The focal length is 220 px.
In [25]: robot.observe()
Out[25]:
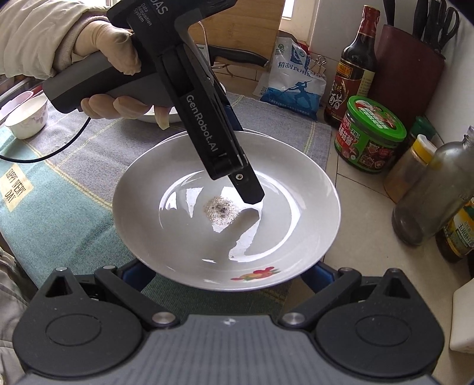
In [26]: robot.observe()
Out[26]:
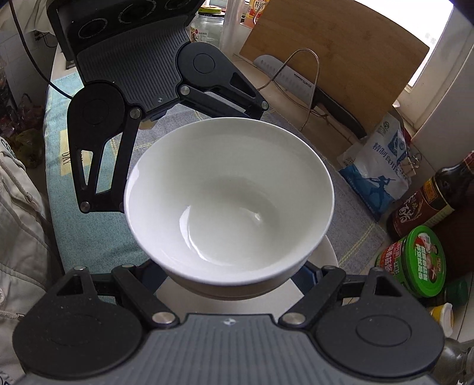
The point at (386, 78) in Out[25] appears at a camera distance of 26 centimetres.
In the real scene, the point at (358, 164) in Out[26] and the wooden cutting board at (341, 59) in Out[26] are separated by 20 centimetres, point to point.
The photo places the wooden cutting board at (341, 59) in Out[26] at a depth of 31 centimetres.
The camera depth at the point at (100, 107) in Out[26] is 12 centimetres.
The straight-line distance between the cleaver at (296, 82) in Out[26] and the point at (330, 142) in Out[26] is 14 centimetres.
